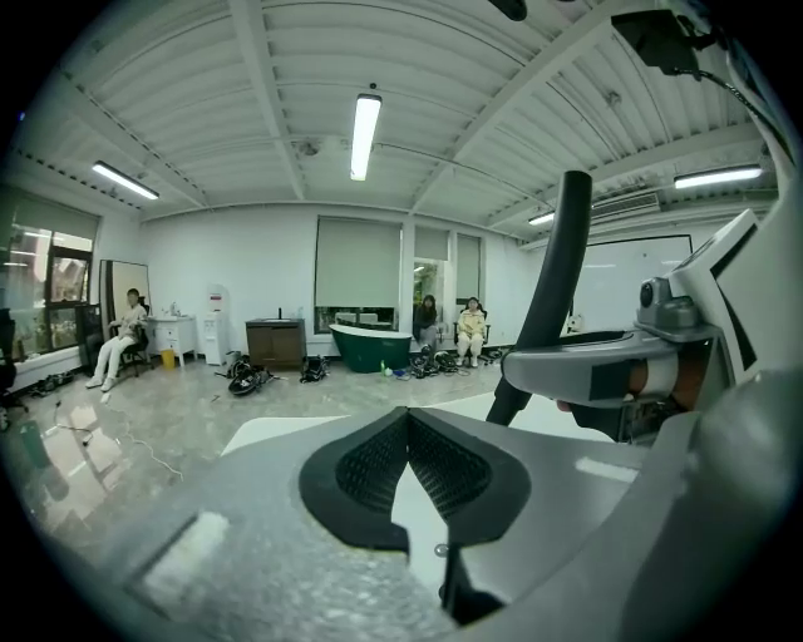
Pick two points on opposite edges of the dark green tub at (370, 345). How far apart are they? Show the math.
Actual span: about 100.3 cm
Edges: (338, 347), (407, 355)
Span in the image = sqrt((407 - 338)^2 + (355 - 347)^2) = 69 px
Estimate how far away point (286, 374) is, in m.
2.250
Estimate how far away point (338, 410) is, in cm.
162.5
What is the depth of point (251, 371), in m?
1.783
